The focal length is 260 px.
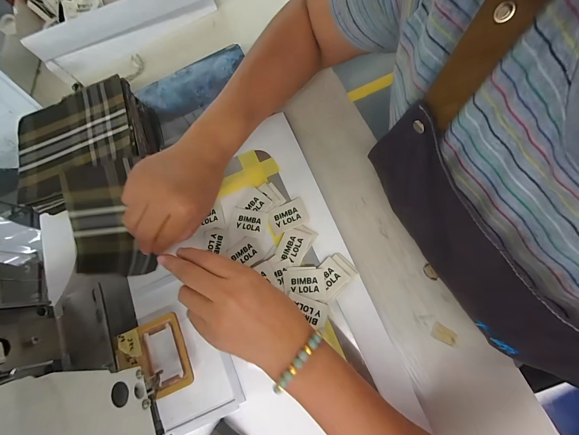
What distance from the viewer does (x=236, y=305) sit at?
211mm

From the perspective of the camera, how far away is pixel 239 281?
218 millimetres

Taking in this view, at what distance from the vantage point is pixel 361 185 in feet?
1.130

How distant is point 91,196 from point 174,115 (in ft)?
0.545

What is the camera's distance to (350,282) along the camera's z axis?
29.4cm

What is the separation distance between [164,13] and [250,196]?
352 mm

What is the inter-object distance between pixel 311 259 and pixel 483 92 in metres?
0.225

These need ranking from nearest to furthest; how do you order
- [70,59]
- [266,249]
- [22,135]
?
[266,249] → [22,135] → [70,59]

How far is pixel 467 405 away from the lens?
0.901 feet

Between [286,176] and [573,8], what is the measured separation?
0.867 feet

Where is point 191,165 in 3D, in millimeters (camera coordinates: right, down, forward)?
(-101, -54, 264)

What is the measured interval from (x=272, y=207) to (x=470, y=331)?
27.0cm

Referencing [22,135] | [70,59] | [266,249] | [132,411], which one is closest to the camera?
[132,411]

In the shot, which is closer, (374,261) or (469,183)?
(469,183)

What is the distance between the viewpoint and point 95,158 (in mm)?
343

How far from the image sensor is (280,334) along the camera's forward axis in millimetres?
217

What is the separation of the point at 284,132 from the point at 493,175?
249 millimetres

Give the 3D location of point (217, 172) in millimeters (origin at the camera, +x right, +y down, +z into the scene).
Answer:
(-80, -50, 282)

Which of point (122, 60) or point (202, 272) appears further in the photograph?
point (122, 60)

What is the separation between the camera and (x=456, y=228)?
9.34 inches

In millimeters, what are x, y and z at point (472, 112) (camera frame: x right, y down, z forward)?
(135, -78, 188)

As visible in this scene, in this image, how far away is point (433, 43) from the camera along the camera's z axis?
19.4 cm
